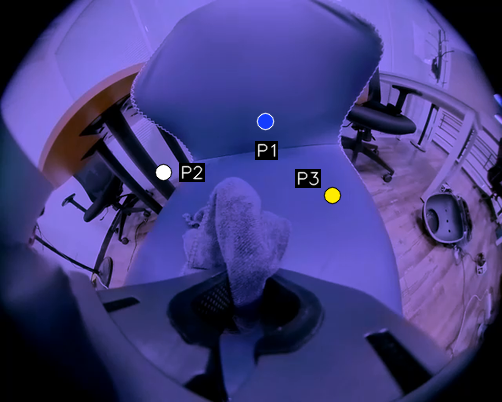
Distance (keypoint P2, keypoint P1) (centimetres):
142
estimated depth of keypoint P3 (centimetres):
15
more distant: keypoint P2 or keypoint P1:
keypoint P2
